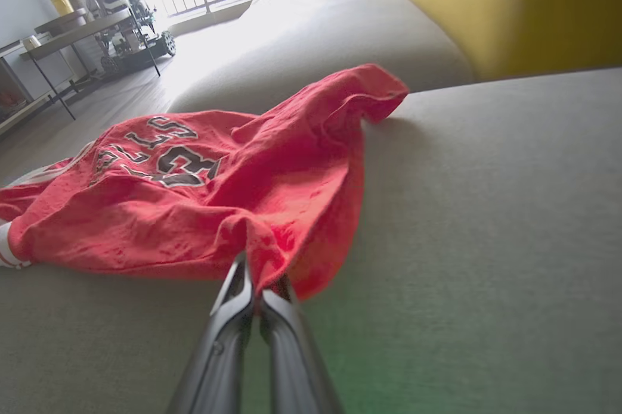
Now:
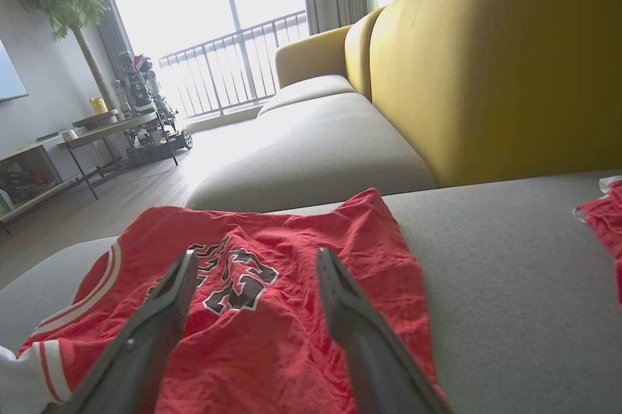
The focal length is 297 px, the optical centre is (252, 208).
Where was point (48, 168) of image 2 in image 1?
[14, 84]
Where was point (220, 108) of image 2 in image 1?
[206, 4]
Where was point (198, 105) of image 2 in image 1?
[179, 1]
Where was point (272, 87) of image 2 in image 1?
out of view
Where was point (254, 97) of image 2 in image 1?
out of view
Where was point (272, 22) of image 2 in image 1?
out of view
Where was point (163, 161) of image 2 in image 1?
[143, 72]
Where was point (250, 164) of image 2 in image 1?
[243, 60]
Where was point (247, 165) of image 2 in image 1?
[238, 63]
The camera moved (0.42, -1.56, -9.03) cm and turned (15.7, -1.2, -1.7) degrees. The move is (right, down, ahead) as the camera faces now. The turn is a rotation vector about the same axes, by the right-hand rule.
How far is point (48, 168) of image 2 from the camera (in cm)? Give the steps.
Match in image 1: (14, 84)
Lens distortion: too large to triangulate
Depth ≈ 223.5 cm
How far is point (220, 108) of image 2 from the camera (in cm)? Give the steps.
Match in image 1: (206, 4)
Lens distortion: small
With the camera's turn undone = (206, 4) rotated by (-15.7, 1.2, 1.7) degrees = (222, 106)
Disparity in x = 222 − 220 = 2 px, too small to triangulate
Depth ≈ 361.1 cm
